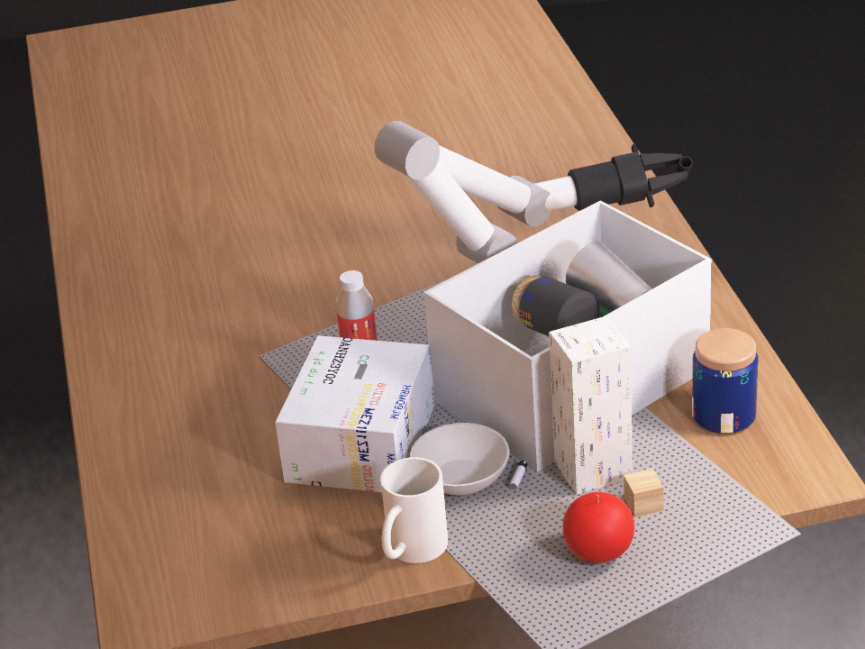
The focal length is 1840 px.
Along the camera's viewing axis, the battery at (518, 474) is 2.23 m out.
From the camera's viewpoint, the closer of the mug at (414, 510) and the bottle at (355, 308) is the mug.
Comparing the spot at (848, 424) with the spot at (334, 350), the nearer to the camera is the spot at (334, 350).
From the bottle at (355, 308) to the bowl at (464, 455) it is 0.26 m.
